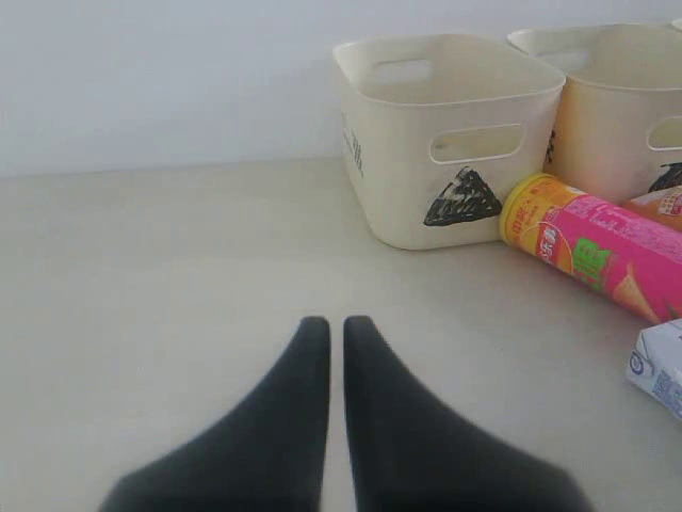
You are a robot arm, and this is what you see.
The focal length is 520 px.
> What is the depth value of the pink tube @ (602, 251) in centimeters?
39.6
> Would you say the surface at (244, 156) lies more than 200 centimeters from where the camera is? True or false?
False
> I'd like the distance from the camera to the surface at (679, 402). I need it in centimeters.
30.2
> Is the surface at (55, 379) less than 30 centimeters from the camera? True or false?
False
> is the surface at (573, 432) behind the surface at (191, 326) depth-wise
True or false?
False
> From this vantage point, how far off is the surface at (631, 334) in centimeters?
38.9
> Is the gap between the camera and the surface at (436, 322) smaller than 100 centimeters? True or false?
True
